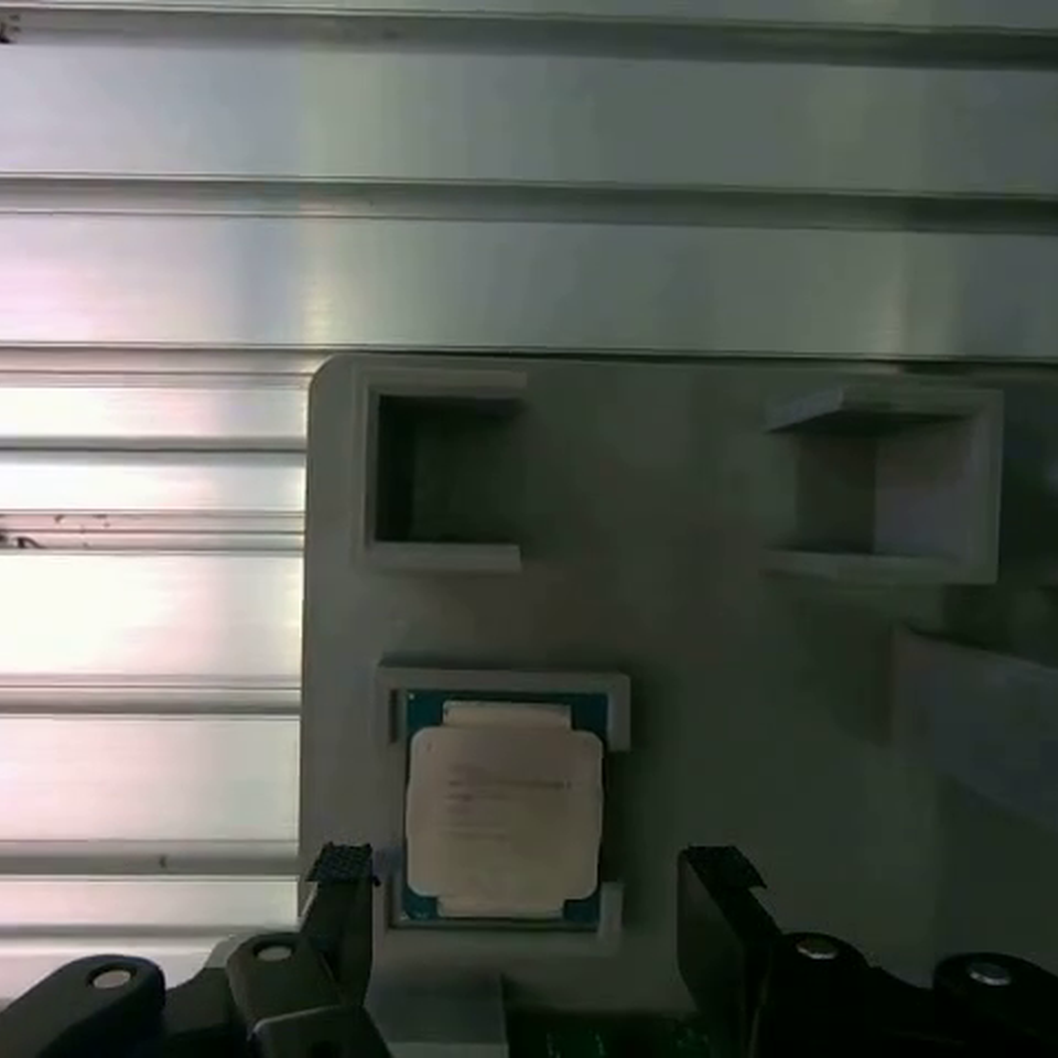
Edge to edge, the grey parts holder located at (900, 457) spans five centimetres.
Looking through the camera, the grey parts holder located at (900, 457) is about nineteen centimetres away.
